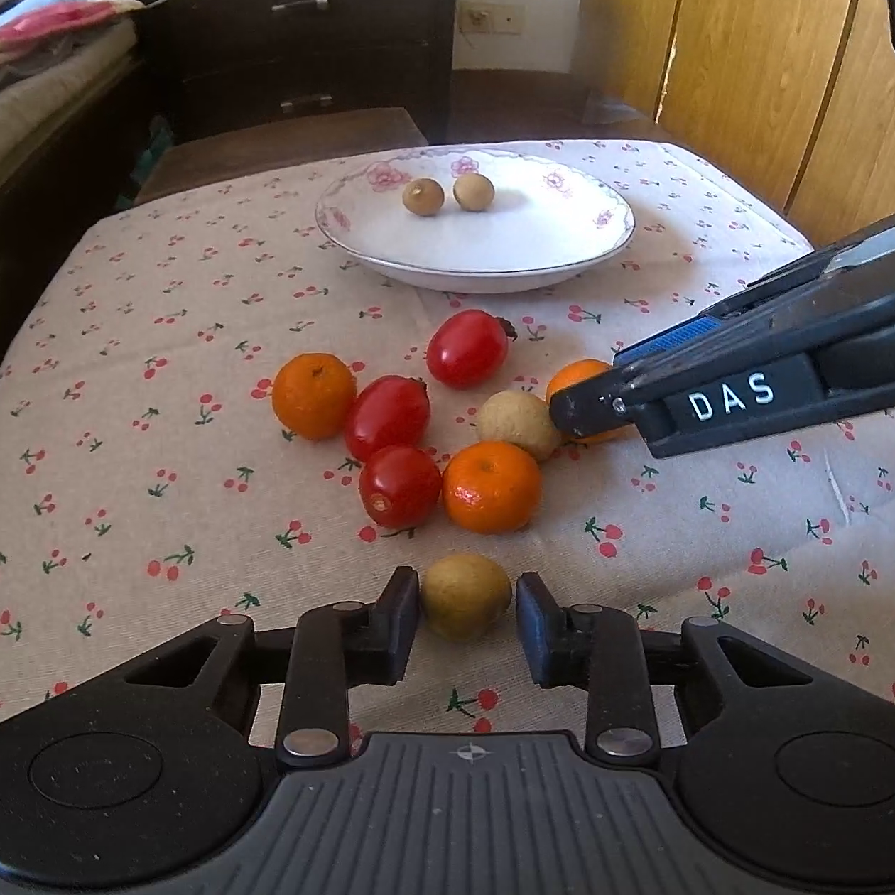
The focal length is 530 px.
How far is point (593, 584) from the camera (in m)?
0.177
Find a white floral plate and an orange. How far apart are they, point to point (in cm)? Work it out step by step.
White floral plate: pixel (552, 221), depth ≈ 31.7 cm
Orange: pixel (494, 484), depth ≈ 17.4 cm
Gap across the image ≈ 17.0 cm
Depth gap = 31.7 − 17.4 = 14.3 cm
Straight-line distance = √(gap across the image² + depth gap²) = √(17.0² + 14.3²) = 22.2 cm
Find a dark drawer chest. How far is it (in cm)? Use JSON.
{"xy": [237, 54], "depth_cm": 64.5}
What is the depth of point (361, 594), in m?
0.170
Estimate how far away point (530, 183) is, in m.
0.335
